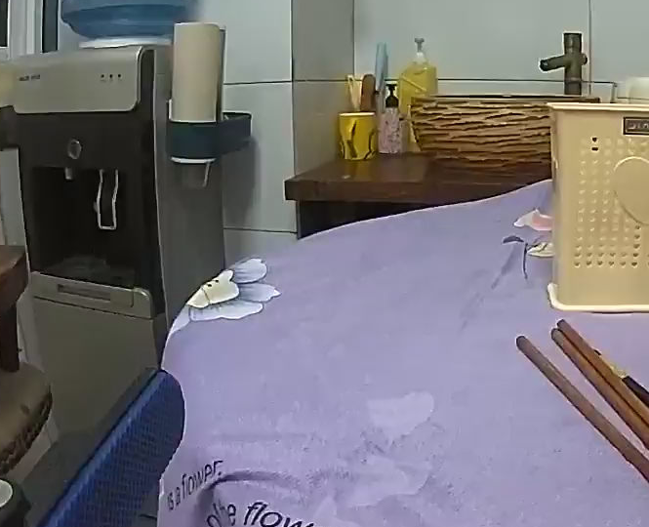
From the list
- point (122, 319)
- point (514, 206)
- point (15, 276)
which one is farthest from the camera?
point (122, 319)

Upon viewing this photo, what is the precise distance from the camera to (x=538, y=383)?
32.8 cm

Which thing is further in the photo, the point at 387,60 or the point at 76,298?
the point at 387,60

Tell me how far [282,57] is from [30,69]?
0.490 meters

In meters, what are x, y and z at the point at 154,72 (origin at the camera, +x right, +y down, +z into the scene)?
(-0.290, -0.306, 0.933)

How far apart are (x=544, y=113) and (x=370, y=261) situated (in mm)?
581

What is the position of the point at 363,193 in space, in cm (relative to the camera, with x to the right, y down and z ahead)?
(6.9, -12.4, 106.4)

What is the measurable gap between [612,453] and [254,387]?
201mm

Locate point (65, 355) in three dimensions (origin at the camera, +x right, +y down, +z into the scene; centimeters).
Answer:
(-52.4, 19.2, 112.0)

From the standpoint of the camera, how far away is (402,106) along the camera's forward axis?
132.8 centimetres

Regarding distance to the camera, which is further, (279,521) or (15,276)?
(15,276)

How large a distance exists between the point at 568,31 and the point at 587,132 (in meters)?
1.079

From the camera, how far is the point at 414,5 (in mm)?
1375

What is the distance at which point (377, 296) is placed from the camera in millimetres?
480

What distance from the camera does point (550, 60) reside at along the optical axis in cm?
117.9

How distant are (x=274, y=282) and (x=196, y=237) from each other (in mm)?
662

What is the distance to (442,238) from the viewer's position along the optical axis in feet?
2.053

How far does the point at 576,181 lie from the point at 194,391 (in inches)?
11.49

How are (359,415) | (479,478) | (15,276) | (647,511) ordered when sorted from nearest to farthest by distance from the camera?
(647,511) < (479,478) < (359,415) < (15,276)

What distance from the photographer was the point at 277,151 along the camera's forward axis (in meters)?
1.168

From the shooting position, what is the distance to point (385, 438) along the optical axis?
289 mm

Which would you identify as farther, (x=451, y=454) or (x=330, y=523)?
(x=451, y=454)

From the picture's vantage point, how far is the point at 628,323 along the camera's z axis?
391 mm
